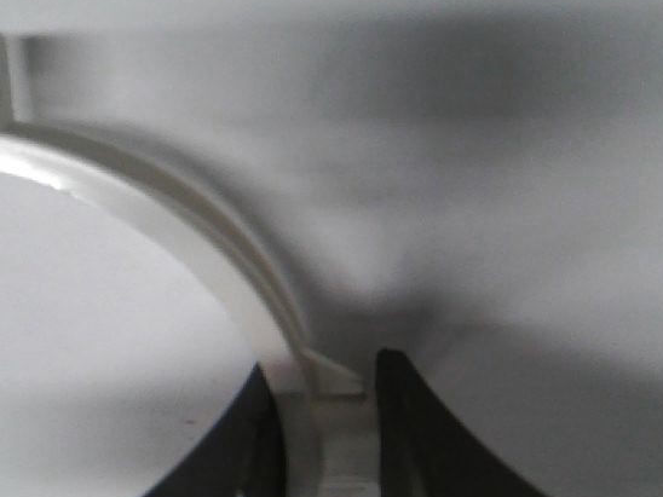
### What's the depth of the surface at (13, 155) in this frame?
~10.2 centimeters

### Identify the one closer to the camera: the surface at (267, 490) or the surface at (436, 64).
the surface at (267, 490)

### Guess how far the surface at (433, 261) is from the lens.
~12.5 centimeters

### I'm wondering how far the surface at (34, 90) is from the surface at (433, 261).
~8.7 centimeters

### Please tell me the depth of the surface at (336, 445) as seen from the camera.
~11.3 centimeters

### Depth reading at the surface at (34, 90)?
~11.7 centimeters

